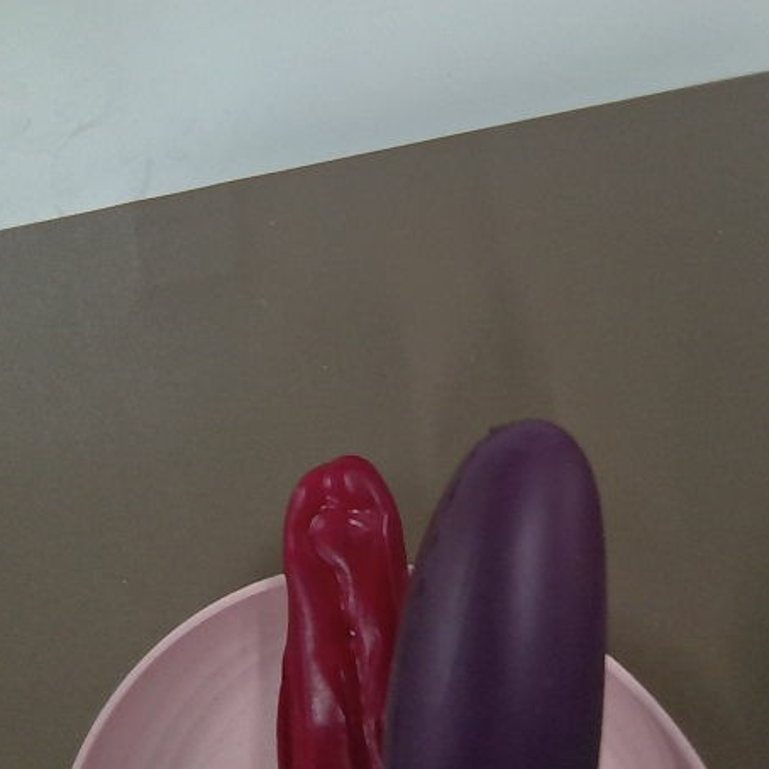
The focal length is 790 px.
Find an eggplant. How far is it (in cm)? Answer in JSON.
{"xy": [497, 690], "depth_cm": 13.2}
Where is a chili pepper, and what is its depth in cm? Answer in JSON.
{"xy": [346, 559], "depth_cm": 19.7}
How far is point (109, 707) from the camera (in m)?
0.232
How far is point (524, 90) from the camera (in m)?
0.357
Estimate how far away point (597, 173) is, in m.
0.250
